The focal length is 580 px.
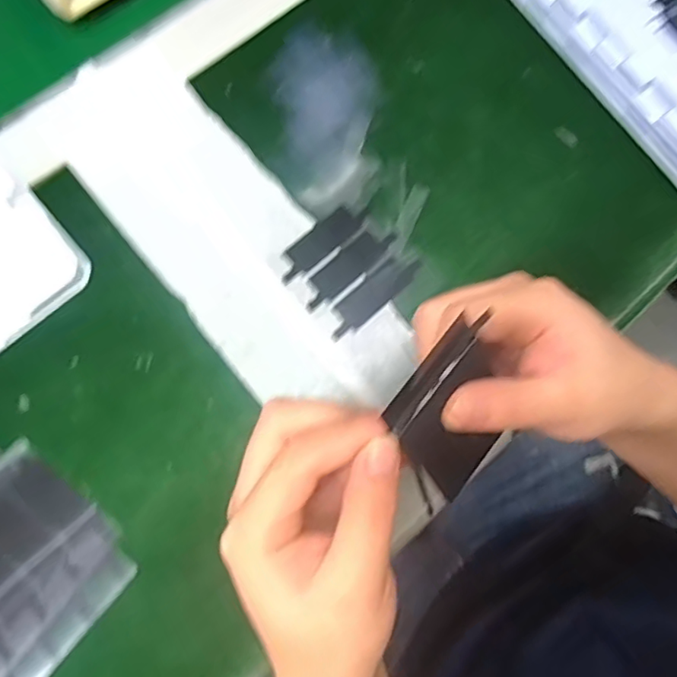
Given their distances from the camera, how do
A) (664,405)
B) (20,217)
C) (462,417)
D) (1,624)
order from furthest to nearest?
(20,217)
(1,624)
(664,405)
(462,417)

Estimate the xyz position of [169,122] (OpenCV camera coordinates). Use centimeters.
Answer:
(-10.8, -13.9, 36.0)

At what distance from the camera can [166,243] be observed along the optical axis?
1.119 ft

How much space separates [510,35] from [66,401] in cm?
36.2

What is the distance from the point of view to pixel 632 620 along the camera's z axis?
0.29 meters

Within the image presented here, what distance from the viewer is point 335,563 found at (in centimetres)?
20.1

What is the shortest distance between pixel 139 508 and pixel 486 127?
304mm

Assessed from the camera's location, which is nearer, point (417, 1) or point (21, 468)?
point (21, 468)

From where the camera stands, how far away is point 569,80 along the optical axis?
1.213 feet

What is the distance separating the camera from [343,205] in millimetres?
347

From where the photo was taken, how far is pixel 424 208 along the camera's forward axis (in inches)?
13.69

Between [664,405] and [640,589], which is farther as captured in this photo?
[640,589]

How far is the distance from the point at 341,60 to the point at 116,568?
32.6 centimetres

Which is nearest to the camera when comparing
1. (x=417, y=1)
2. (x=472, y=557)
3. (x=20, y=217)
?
(x=20, y=217)

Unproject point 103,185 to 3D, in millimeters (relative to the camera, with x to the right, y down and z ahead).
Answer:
(-143, -95, 350)

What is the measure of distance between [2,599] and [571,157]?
40.1 centimetres

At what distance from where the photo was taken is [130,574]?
0.31 metres

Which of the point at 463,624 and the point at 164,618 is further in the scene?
the point at 463,624

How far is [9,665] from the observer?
11.62 inches

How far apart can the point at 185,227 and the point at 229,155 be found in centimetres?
5.5

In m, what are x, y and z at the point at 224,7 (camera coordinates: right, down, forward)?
(-0.077, -0.224, 0.374)

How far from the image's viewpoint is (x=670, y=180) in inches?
13.87

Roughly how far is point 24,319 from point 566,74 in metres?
0.37
